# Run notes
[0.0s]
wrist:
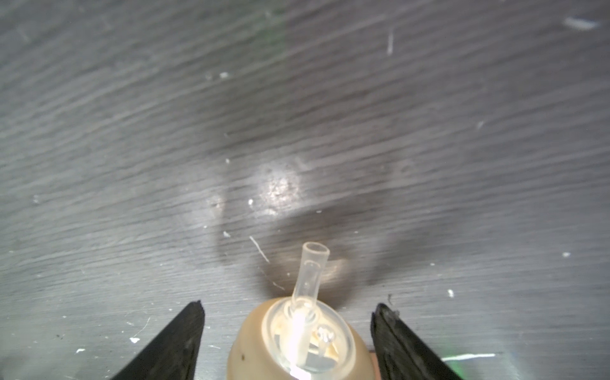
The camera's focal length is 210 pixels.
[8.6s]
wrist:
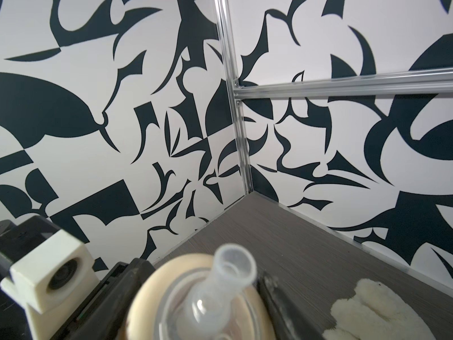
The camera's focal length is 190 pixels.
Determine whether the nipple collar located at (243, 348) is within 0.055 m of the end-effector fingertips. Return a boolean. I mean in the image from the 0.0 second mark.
true

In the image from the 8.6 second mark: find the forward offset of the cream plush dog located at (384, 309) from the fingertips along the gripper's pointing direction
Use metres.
0.126 m ahead.

